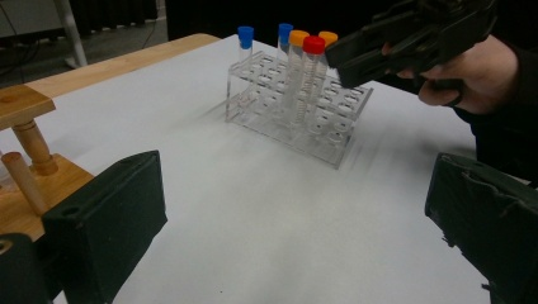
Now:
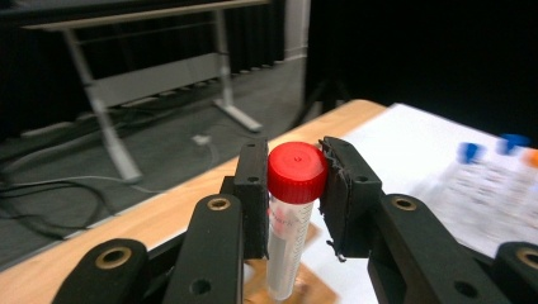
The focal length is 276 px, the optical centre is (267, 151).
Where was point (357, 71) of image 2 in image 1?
[222, 25]
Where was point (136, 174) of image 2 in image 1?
out of view
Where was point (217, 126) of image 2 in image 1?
hidden
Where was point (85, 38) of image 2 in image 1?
out of view
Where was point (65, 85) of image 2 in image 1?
out of view
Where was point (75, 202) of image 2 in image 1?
out of view
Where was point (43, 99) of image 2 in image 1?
out of view
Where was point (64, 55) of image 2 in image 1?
out of view
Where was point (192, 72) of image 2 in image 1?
[19, 18]
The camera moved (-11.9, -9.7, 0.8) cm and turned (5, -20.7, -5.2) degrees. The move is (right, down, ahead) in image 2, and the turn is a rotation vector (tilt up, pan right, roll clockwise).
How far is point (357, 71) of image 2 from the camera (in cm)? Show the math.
Match in image 1: (222, 25)
Lens distortion: small
Without the rotation = (222, 25) rotated by (-5, 20.7, 5.2) degrees = (333, 53)
Disparity in x = 333 - 357 = -24 px
Pixels from centre = 333 - 267 = 66 px
Depth = (focal length × move right - pixels from centre × move ahead) / disparity = (276 × (-11.9) - 66 × 0.8) / (-24) = (-3284.4 - 52.8) / (-24) = -3337.2 / (-24) = 139.0 cm
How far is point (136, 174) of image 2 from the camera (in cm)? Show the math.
Match in image 1: out of view, so can't triangulate
Depth by eye ≈ 131.3 cm
